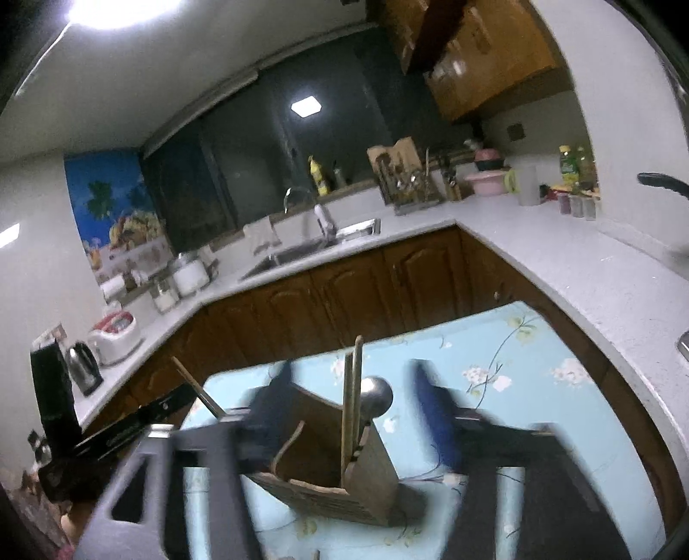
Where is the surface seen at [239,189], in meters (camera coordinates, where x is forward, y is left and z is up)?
(1.799, 0.851, 0.816)

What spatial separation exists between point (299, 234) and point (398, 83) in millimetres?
1288

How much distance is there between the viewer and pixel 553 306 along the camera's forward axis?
1.310 ft

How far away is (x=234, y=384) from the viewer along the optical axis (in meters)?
0.567

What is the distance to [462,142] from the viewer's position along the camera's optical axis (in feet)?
4.775

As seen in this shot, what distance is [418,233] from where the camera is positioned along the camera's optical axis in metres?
1.108

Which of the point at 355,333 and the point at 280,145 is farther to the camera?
the point at 280,145

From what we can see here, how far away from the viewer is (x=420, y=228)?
1094mm

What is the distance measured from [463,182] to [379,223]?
59.1 centimetres

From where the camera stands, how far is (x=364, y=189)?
5.116 feet

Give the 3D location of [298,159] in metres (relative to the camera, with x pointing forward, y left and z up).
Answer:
(1.666, 0.363, 0.953)

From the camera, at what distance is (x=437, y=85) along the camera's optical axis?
3.736 ft

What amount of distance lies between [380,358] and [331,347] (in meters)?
0.961

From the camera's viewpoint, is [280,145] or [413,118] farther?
[280,145]

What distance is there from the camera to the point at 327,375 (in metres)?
0.499

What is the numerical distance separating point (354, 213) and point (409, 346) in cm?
129.8

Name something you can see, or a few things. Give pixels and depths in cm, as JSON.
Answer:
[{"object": "metal spoon", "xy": [377, 400], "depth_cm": 20.5}]

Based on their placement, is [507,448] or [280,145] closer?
[507,448]
